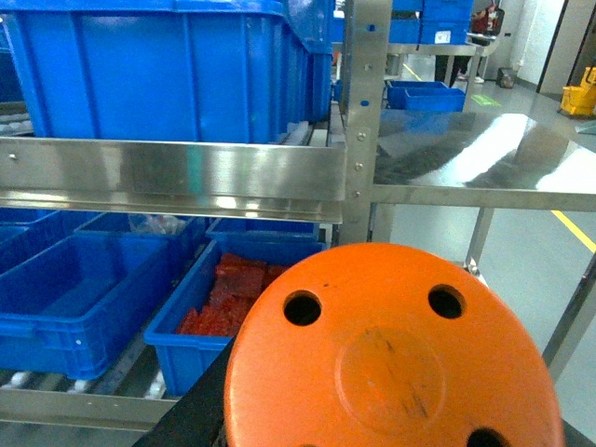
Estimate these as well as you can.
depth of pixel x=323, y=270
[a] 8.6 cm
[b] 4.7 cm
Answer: [a]
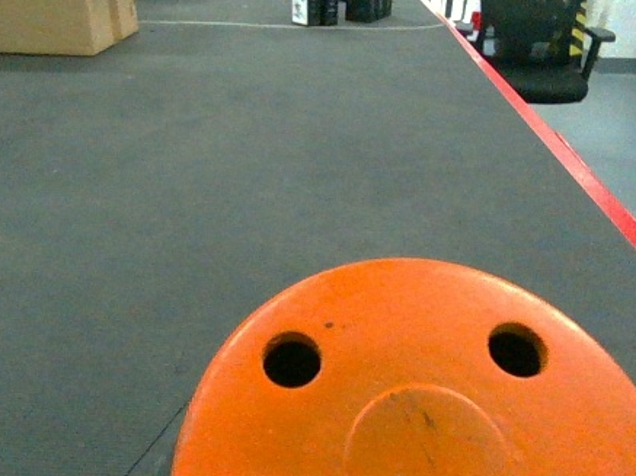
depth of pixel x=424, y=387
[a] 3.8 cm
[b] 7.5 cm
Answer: [b]
